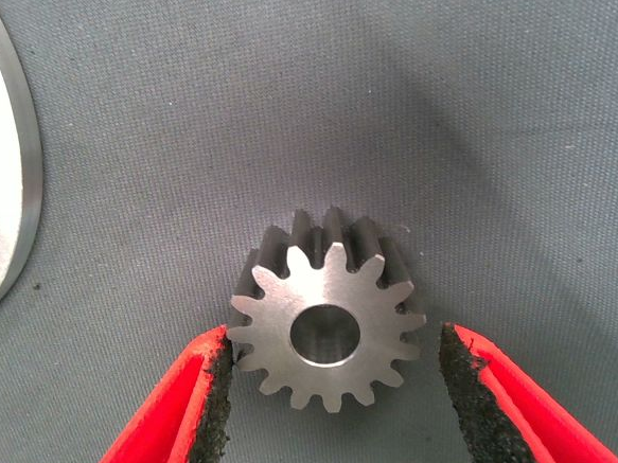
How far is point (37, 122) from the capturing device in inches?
3.67

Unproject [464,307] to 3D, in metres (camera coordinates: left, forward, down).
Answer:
(-0.042, 0.109, 0.020)

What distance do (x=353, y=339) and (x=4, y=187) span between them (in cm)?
8.7

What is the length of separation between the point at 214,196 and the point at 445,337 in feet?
0.208

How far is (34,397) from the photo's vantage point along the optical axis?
122 millimetres

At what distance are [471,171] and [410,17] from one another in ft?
0.119

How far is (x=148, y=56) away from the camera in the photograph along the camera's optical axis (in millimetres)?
88

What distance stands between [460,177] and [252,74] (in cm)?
5.3

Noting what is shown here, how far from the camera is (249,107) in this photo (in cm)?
9.2

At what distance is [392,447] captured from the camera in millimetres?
126

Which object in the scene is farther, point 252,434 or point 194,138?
point 252,434

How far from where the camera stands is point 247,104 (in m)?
0.092

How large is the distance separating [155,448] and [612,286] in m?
0.115

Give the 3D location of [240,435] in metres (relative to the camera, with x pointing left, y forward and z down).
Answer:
(0.022, 0.126, 0.064)

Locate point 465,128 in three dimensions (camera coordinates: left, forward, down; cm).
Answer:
(-3.5, 9.3, -2.3)

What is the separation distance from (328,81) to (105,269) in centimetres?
7.4

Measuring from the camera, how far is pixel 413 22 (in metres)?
0.086

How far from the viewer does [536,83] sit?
0.296 feet

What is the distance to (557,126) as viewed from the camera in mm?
93

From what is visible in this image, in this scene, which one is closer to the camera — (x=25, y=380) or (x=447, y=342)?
(x=447, y=342)

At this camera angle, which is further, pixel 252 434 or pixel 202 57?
pixel 252 434
